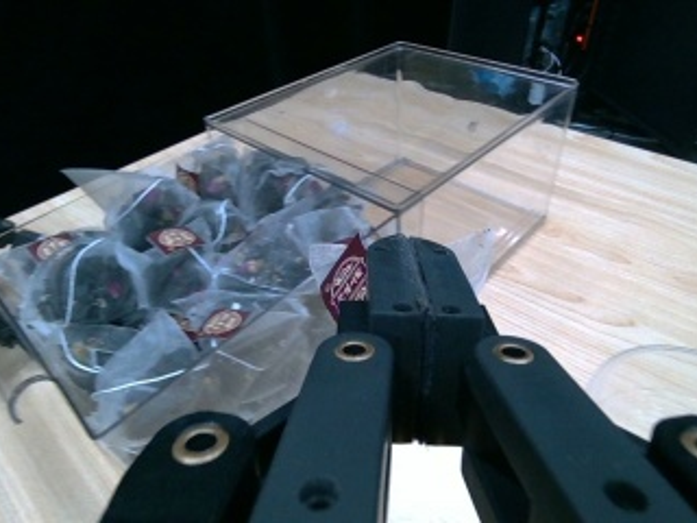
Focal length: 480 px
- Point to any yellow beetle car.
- Not found.
- For the point at x=31, y=303 and the point at x=42, y=105, whose distance to the camera is larger?
- The point at x=42, y=105.
- Which is closer to where the photo was taken from, the box at x=419, y=120 or the point at x=676, y=101?
- The box at x=419, y=120.
- If I'm looking through this camera, how far away is the point at x=40, y=57 (millimetres)? A rough figure will do. Say it as you would aloud.
- One thousand fifty-six millimetres.
